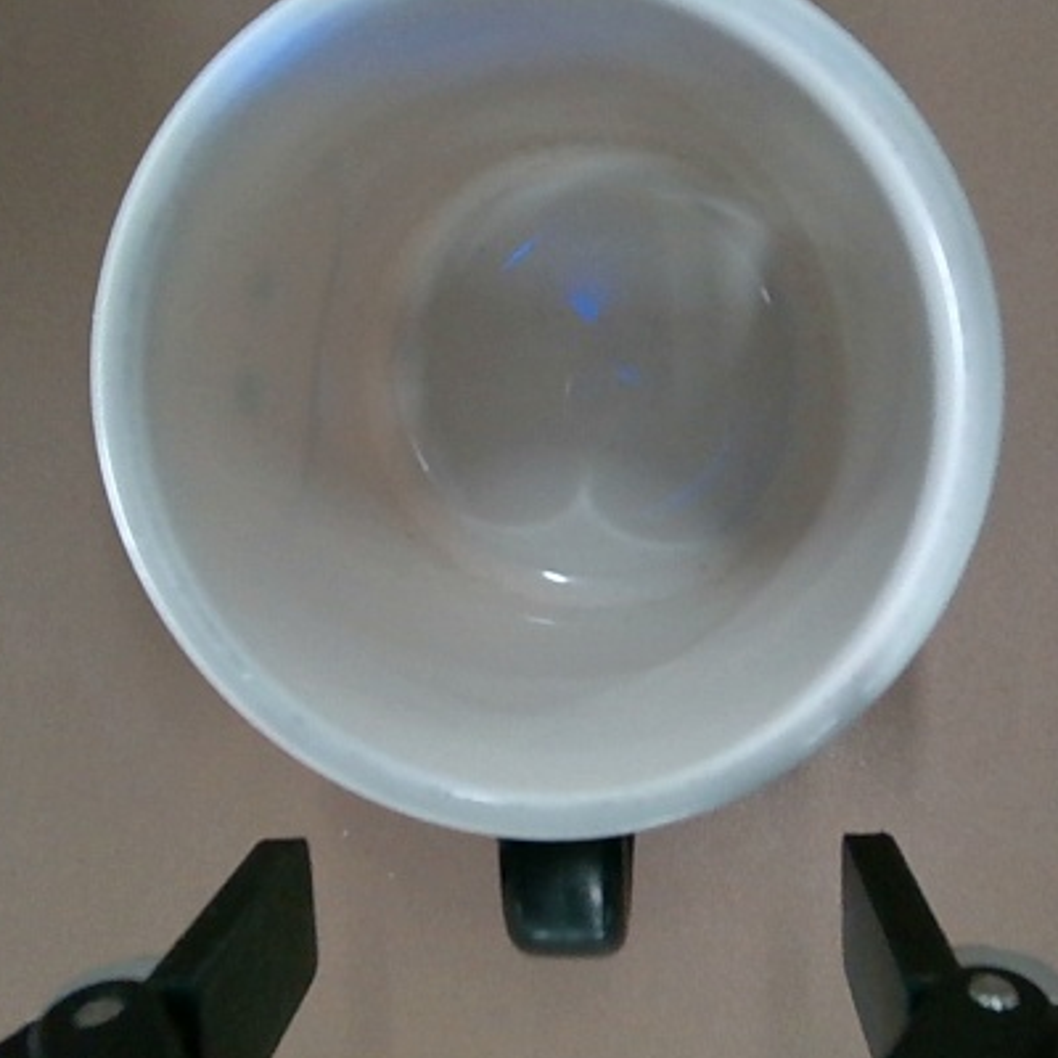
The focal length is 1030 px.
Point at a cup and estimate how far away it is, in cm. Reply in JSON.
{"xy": [548, 371], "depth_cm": 18.7}
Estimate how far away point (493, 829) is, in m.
0.107
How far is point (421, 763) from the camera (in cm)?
10.9
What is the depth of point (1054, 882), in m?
0.198
